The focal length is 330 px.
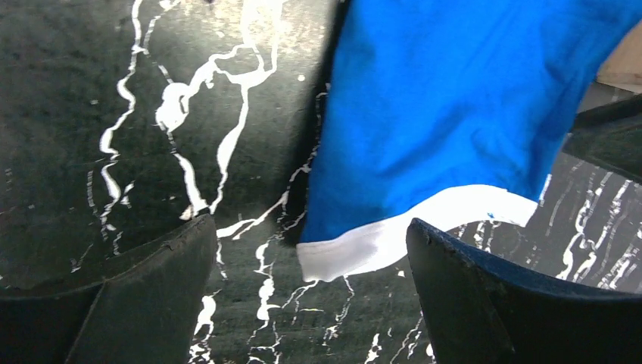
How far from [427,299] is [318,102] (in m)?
0.101

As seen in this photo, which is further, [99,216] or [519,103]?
[519,103]

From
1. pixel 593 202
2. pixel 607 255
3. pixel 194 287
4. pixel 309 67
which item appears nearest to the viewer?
pixel 194 287

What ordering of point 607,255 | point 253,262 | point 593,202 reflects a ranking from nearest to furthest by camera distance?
point 253,262 < point 593,202 < point 607,255

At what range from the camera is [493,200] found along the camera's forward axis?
213mm

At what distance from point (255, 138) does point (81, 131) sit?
70 millimetres

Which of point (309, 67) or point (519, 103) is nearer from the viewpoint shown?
point (309, 67)

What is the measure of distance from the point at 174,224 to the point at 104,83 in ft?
0.220

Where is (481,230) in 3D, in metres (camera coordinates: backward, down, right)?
(-0.249, 0.034, 0.127)

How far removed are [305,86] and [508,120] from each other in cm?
12.8

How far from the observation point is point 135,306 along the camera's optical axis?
8.3cm

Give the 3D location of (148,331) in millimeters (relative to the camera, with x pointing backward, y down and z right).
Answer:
(-89, 40, -46)

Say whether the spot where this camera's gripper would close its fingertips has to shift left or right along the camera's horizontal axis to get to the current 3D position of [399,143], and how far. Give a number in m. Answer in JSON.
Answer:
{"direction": "right", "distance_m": 0.045}

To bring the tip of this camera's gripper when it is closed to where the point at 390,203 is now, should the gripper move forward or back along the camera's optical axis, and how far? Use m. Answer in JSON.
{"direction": "forward", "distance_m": 0.021}

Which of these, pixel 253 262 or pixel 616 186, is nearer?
pixel 253 262

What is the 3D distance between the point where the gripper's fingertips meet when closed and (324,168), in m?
0.027

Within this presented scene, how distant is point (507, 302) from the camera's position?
0.234ft

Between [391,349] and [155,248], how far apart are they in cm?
21.7

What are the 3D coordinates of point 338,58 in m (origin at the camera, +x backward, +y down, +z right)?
(-0.150, -0.058, 0.011)

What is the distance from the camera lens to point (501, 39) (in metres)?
0.177

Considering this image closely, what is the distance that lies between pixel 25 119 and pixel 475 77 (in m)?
0.206

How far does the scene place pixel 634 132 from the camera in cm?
17.0

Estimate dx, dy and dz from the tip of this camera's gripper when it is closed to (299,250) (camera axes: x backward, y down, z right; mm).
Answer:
(-22, 16, -6)

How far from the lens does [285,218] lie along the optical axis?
0.178 metres

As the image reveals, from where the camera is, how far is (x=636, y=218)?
0.350 m

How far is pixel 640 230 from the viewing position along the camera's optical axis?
0.365 m

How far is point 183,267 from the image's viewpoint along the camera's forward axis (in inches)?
4.43
